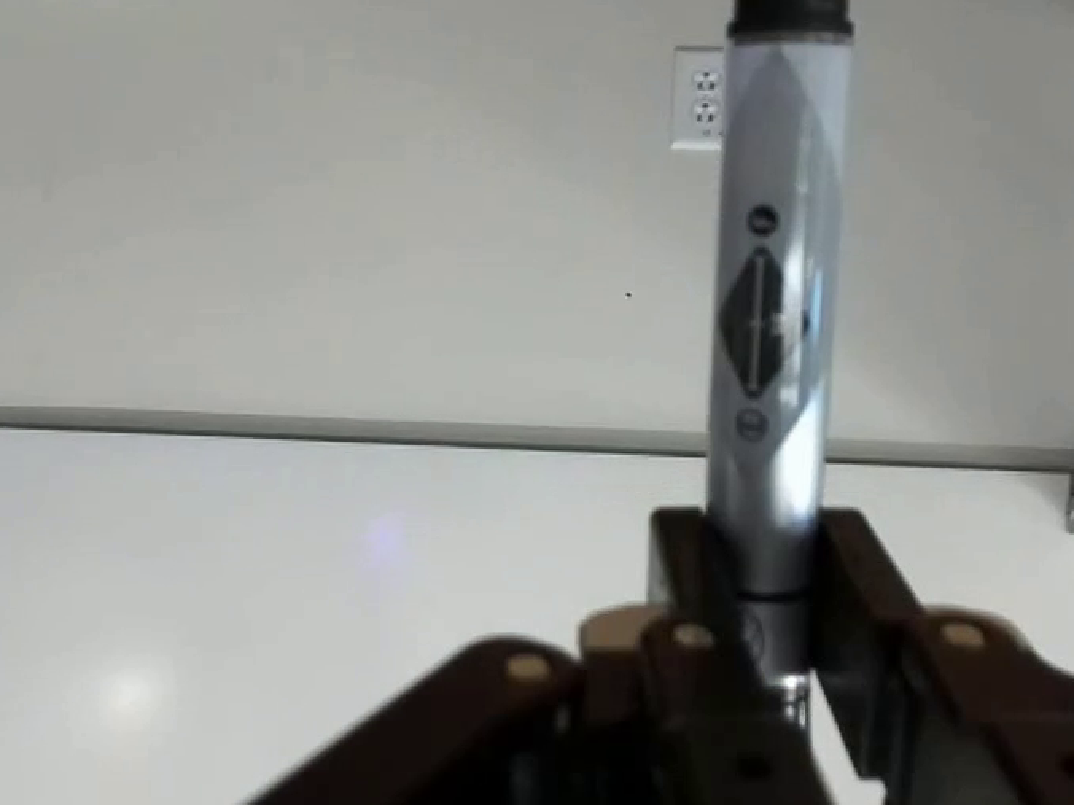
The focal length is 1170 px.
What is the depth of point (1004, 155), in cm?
121.8
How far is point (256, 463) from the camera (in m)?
1.275
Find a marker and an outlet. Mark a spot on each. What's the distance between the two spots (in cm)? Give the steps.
Marker: pixel (791, 18), depth ≈ 13.9 cm
Outlet: pixel (699, 61), depth ≈ 125.9 cm
Difference in the image plane ≈ 40.1 cm
Depth difference = 125.9 − 13.9 = 112.0 cm
Straight-line distance = √(difference in the image plane² + depth difference²) = √(40.1² + 112.0²) = 119.0 cm
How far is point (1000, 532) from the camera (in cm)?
120.0
